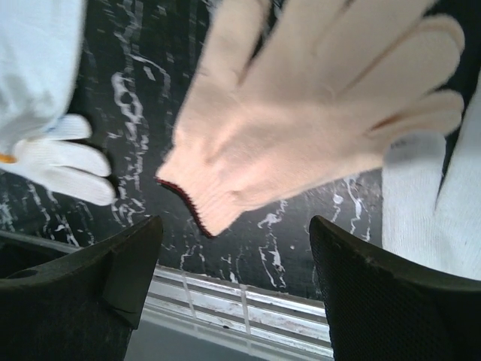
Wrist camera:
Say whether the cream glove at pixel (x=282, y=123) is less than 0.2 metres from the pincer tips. Yep
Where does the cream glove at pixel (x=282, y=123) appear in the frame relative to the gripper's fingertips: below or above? Above
